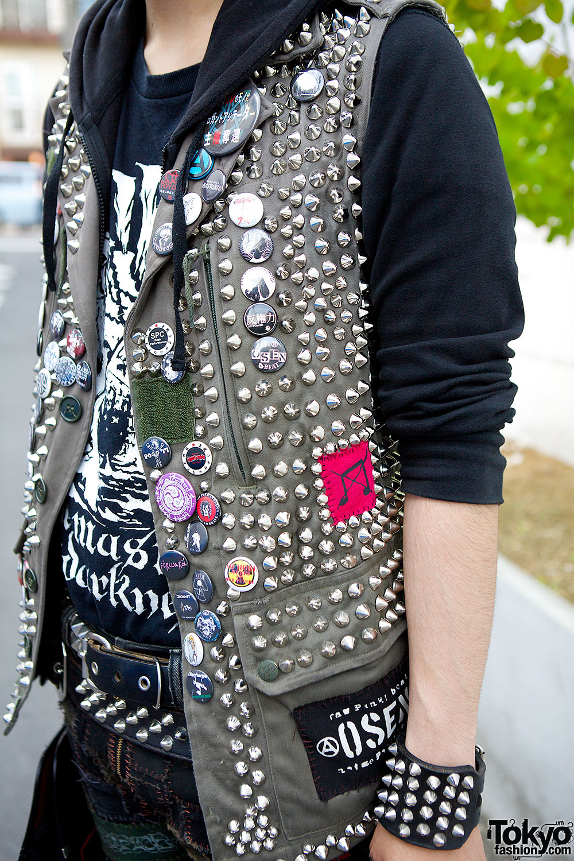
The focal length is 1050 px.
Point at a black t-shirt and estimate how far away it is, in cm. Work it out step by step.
Position in the image: (113, 453)
Opposite edges: (109, 629), (139, 48)
Span in pixels = sqrt((139 - 109)**2 + (629 - 48)**2) = 582 px
Actual span ~ 45.4 cm
Depth = focal length * actual span / span in pixels = 1050 * 45.4 / 582 = 81.9 cm
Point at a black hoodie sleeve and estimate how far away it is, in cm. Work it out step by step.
Position in the image: (438, 265)
Opposite edges: (417, 10), (455, 499)
Span in pixels = sqrt((455 - 417)**2 + (499 - 10)**2) = 490 px
Actual span ~ 33.7 cm
Depth = focal length * actual span / span in pixels = 1050 * 33.7 / 490 = 72.2 cm
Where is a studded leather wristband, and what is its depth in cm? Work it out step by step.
Position in the image: (429, 799)
Opposite edges: (383, 786), (479, 812)
Span in pixels = sqrt((479 - 383)**2 + (812 - 786)**2) = 99 px
Actual span ~ 7.1 cm
Depth = focal length * actual span / span in pixels = 1050 * 7.1 / 99 = 75.3 cm
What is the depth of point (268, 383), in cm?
74.5
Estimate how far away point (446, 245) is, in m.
0.714
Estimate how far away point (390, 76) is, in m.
0.717
